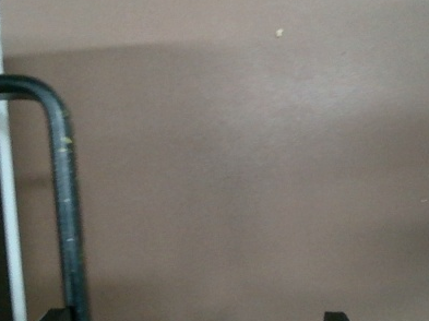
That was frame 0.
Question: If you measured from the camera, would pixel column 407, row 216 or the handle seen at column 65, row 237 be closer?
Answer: handle seen at column 65, row 237

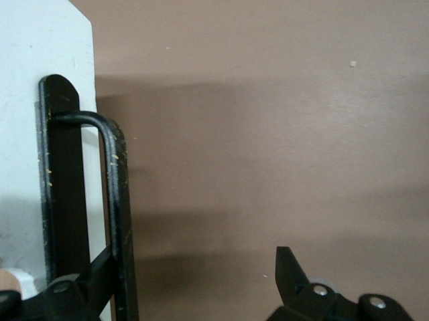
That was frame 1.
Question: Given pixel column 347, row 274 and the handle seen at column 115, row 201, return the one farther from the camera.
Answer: pixel column 347, row 274

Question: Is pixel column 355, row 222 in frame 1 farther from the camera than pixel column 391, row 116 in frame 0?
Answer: No

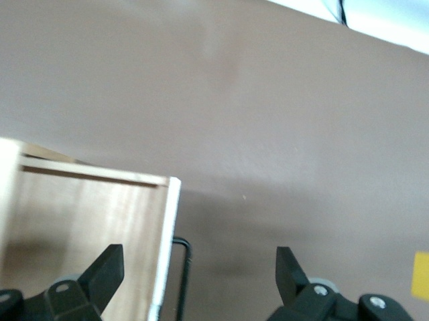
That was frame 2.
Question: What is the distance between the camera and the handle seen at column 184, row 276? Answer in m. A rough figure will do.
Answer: 0.46

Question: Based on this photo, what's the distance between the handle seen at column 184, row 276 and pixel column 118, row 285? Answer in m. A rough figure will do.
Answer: 0.34

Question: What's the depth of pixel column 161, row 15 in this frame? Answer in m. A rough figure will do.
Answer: 0.49

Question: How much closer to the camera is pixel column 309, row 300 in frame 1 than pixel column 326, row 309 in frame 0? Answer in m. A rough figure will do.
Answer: 0.20

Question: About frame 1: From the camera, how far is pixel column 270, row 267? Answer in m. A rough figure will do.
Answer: 0.27

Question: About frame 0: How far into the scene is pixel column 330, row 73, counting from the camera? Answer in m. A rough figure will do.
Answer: 0.31

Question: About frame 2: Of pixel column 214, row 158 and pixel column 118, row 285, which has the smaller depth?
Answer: pixel column 118, row 285

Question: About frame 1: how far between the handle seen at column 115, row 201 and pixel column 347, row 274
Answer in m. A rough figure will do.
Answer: 0.24

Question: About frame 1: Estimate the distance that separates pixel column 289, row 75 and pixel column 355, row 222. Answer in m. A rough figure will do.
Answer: 0.17

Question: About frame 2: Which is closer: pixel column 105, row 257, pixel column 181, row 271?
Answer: pixel column 105, row 257

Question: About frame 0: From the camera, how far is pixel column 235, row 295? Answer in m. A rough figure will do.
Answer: 0.29

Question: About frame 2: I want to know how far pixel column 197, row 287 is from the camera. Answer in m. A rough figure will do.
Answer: 0.47

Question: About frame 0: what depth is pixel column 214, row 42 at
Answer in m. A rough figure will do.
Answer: 0.31

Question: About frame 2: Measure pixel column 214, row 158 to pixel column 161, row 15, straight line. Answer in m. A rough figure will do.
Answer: 0.29

